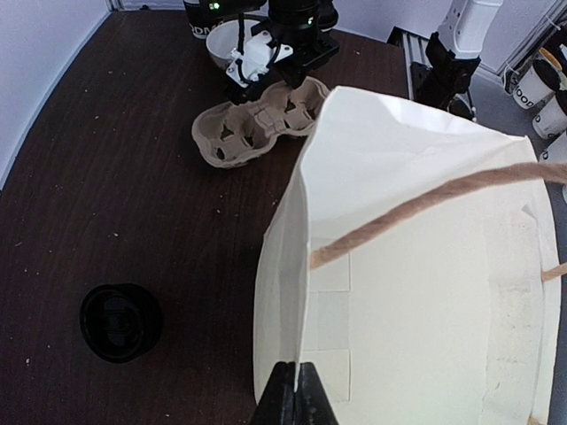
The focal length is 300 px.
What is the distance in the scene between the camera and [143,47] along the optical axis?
0.48m

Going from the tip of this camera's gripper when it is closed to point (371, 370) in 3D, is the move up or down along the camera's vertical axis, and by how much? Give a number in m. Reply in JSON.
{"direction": "down", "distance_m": 0.065}

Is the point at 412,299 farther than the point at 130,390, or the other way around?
the point at 130,390

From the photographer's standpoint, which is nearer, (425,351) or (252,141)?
(425,351)

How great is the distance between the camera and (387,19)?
549 millimetres

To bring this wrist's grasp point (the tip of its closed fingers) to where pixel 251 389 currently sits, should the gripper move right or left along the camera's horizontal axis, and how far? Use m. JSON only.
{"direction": "left", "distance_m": 0.051}

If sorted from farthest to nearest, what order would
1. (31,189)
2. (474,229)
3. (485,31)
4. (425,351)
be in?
(31,189) → (485,31) → (474,229) → (425,351)

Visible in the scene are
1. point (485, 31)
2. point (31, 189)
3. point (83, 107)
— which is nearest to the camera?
point (485, 31)

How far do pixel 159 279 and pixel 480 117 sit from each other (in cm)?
65.5

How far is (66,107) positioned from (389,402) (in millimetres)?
656

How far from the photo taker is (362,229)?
0.786 ft

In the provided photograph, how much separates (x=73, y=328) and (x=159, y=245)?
0.18 meters

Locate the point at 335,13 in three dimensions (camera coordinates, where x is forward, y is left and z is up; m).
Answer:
(0.387, -0.069, 0.327)

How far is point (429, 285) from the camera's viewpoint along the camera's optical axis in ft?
0.77

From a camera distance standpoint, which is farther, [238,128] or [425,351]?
[238,128]

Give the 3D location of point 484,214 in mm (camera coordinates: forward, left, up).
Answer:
(249, -187, 7)

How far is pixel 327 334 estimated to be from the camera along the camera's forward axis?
21.3 centimetres

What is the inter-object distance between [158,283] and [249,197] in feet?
0.56

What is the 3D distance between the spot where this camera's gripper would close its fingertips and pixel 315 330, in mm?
123

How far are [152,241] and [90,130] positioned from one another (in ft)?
0.79

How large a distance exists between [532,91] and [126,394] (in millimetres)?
966

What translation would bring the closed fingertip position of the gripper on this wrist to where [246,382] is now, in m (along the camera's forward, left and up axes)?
(0.236, 0.056, -0.146)

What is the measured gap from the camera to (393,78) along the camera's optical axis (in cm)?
51.3

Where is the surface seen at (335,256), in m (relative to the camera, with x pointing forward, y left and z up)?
(0.233, -0.034, -0.027)

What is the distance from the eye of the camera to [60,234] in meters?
0.35

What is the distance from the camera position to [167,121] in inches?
16.88

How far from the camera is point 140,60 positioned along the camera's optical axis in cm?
46.7
